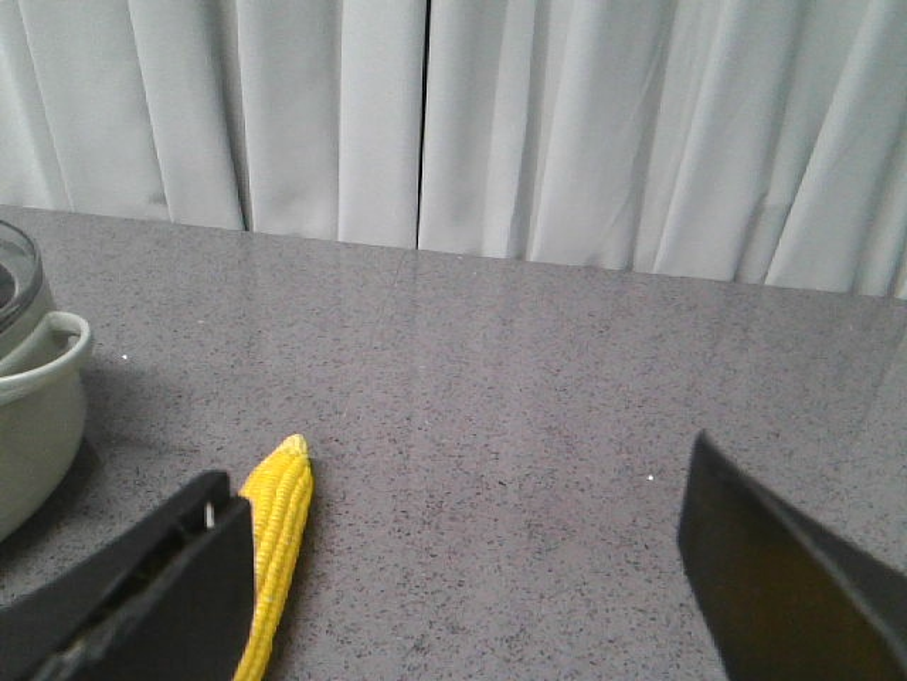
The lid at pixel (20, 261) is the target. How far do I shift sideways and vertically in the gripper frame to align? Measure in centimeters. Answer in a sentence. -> To line the gripper up with the lid at pixel (20, 261) in its own frame, it should move 25.9 centimeters left and 4.1 centimeters down.
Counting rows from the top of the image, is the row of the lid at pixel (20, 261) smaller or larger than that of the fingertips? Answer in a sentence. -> The row number is smaller for the lid at pixel (20, 261).
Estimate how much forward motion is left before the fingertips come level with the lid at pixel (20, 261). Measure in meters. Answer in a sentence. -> The forward distance from the fingertips along the gripper's pointing direction to the lid at pixel (20, 261) is 0.303 meters.
